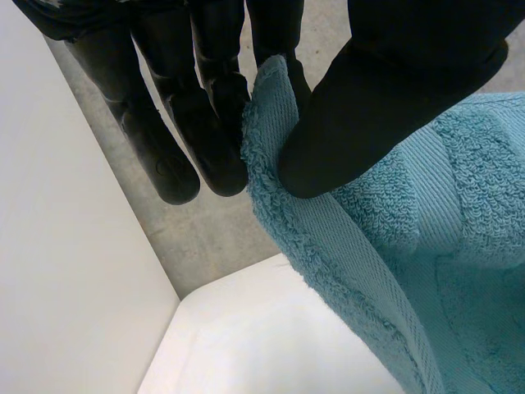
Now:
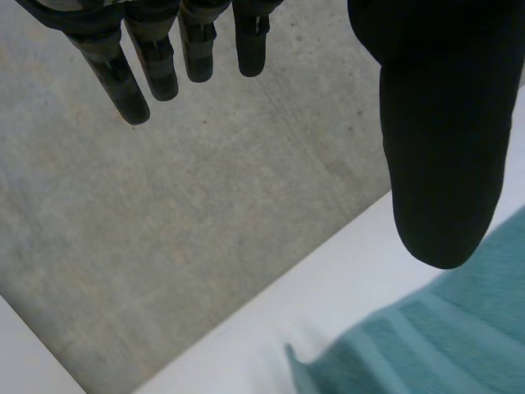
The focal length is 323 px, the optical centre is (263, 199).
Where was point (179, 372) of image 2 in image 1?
[245, 279]
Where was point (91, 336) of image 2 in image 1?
[177, 230]
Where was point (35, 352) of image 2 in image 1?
[135, 230]
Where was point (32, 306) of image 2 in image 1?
[135, 192]
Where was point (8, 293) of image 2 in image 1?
[119, 176]
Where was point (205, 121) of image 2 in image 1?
[318, 52]
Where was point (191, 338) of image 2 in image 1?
[259, 255]
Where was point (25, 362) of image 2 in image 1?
[128, 234]
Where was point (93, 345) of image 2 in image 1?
[177, 238]
